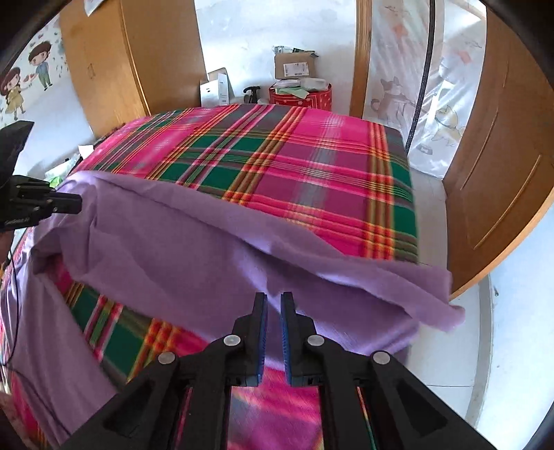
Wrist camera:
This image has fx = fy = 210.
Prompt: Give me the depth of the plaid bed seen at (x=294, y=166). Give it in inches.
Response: 9.1 in.

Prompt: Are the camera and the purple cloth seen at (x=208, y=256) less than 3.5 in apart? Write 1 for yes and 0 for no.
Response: 0

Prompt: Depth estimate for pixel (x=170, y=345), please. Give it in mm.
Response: 131 mm.

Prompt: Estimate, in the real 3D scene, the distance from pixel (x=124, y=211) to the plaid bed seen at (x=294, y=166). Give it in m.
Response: 0.205 m.

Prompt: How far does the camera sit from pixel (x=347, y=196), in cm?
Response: 19.9 cm.

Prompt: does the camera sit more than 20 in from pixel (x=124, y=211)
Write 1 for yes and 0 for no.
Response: 0

